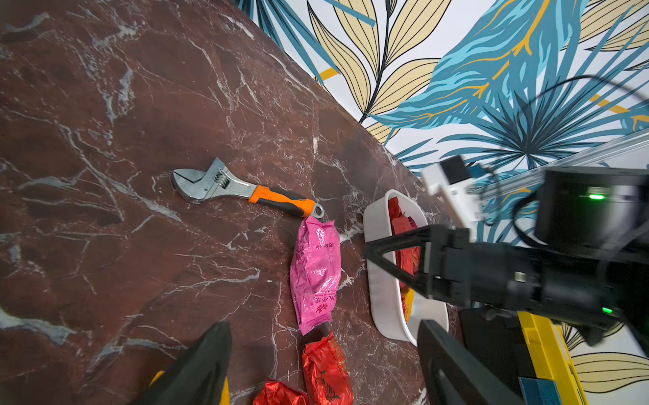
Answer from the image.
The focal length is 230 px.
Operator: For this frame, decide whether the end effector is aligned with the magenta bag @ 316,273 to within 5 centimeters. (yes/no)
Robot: No.
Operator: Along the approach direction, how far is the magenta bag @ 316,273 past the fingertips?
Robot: 15.0 centimeters.
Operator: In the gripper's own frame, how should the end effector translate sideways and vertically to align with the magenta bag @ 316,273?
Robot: Left: 0.9 centimeters, then down: 11.3 centimeters.
